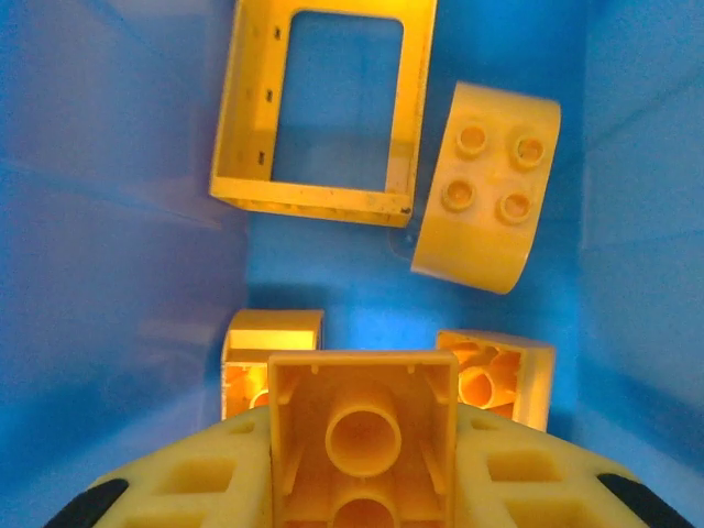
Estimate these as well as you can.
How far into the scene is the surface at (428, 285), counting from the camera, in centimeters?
Around 16.1 centimeters.
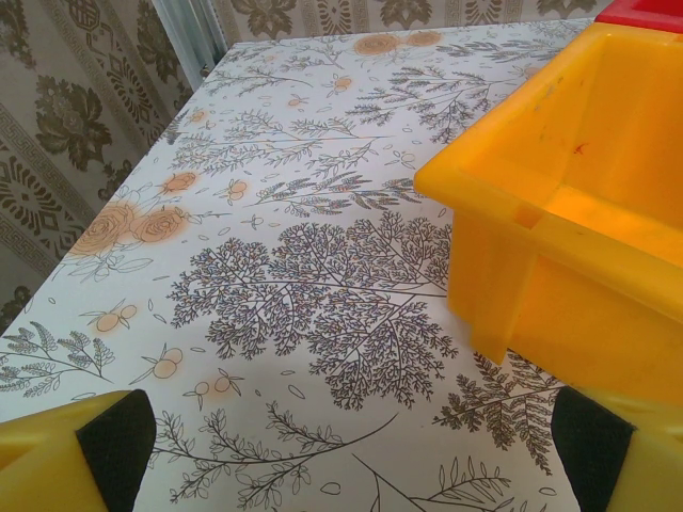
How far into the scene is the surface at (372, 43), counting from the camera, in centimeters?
Around 36.3 centimeters.
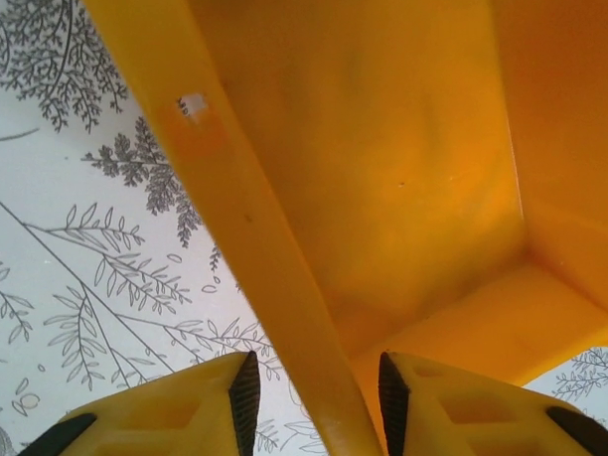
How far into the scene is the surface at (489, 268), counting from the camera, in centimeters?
Around 16.9 centimeters.
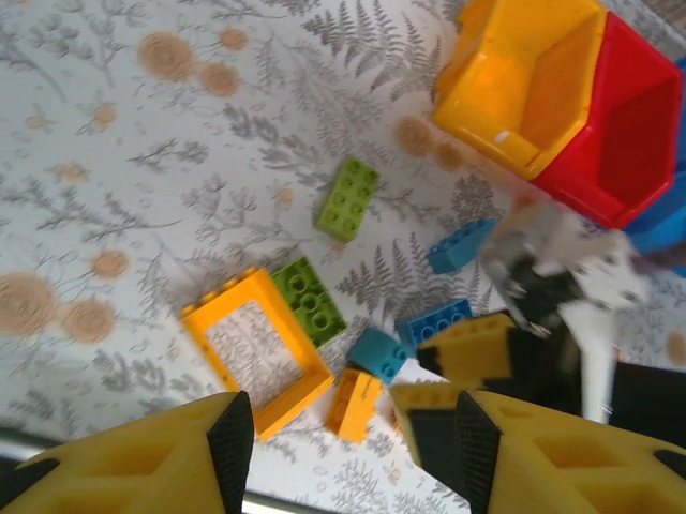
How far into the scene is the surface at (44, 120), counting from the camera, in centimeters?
Around 27.8 centimeters.
